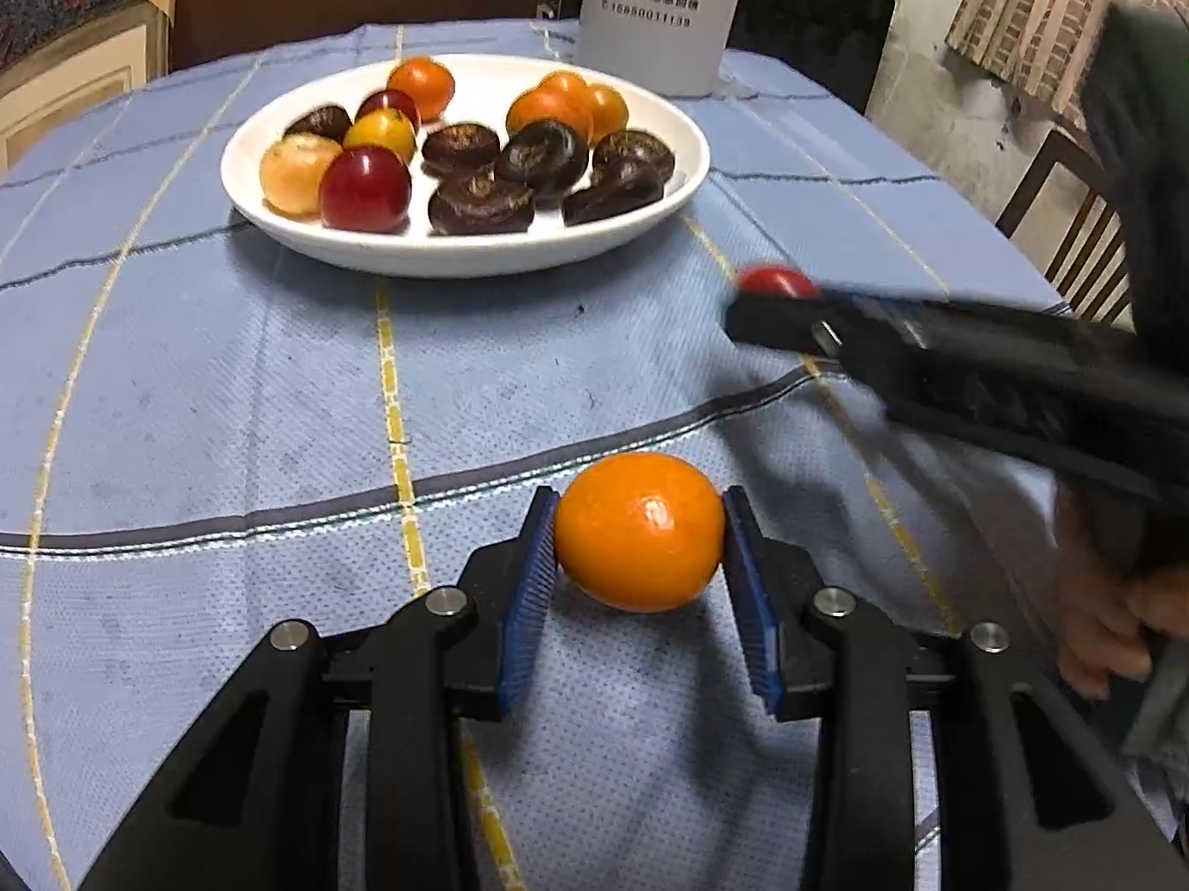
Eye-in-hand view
Imagine walking toward the camera from a point far beyond both objects along its line of sight. Which would you reach second, the dark brown fruit seen at (471, 202) or the bigger orange seen at (638, 521)?
Answer:
the bigger orange
Which would a lidar pulse from the camera bounce back from later: the dark brown fruit seen at (471, 202) or the bigger orange seen at (638, 521)?
Answer:
the dark brown fruit
If a person has spotted the red tomato seen at (772, 277), is looking rightward in the picture the right advice for finding the dark brown fruit seen at (471, 202)?
Answer:
no
